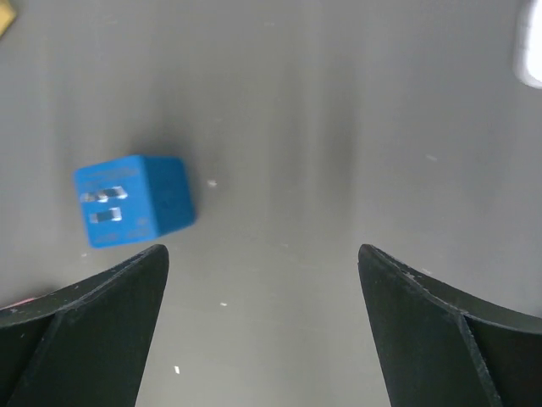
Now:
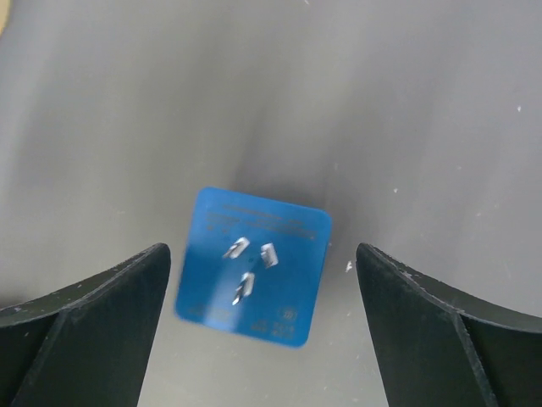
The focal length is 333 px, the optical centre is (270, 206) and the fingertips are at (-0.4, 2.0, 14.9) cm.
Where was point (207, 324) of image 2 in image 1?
[106, 245]
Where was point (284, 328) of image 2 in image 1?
[142, 230]
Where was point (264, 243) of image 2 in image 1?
[116, 186]
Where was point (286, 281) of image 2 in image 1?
[136, 202]
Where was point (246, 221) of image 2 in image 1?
[107, 178]
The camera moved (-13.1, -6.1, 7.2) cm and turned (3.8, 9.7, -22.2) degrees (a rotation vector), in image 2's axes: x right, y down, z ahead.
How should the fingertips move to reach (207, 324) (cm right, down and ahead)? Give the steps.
In image 1: (106, 245)
Lens distortion: small
Corrected for the turn = (106, 245) rotated by (-3.8, -9.7, 22.2) degrees = (22, 188)
Parallax in x = 22 - 207 = -185 px
Pixels from centre = 22 - 270 = -248 px
Depth = (focal length * move right - pixels from centre * move ahead) / parallax = (333 * (-13.1) - (-248) * 7.2) / (-185) = (-4362.3 - (-1785.6)) / (-185) = -2576.7 / (-185) = 13.9 cm
Right of the camera = (x - centre x) * depth / focal length = (207 - 270) * 13.9 / 333 = -2.6 cm
Down from the camera = (y - centre y) * depth / focal length = (324 - 206) * 13.9 / 333 = 4.9 cm
From the fingertips = (right, down, depth) - fingertips = (-2.6, 4.9, 13.9) - (-0.4, 2.0, 14.9) = (-2.2, 2.9, -1.0) cm
Is that point where the fingertips would close? maybe
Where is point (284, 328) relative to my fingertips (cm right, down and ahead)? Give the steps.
In image 1: (142, 230)
Lens distortion: small
Corrected for the turn = (142, 230) rotated by (-3.8, -9.7, 22.2) degrees = (69, 189)
Parallax in x = 69 - 284 = -215 px
Pixels from centre = 69 - 270 = -201 px
Depth = (focal length * move right - pixels from centre * move ahead) / parallax = (333 * (-13.1) - (-201) * 7.2) / (-215) = (-4362.3 - (-1447.2)) / (-215) = -2915.1 / (-215) = 13.6 cm
Right of the camera = (x - centre x) * depth / focal length = (284 - 270) * 13.6 / 333 = 0.6 cm
Down from the camera = (y - centre y) * depth / focal length = (328 - 206) * 13.6 / 333 = 5.0 cm
From the fingertips = (right, down, depth) - fingertips = (0.6, 5.0, 13.6) - (-0.4, 2.0, 14.9) = (1.0, 3.0, -1.3) cm
Is that point where the fingertips would close? maybe
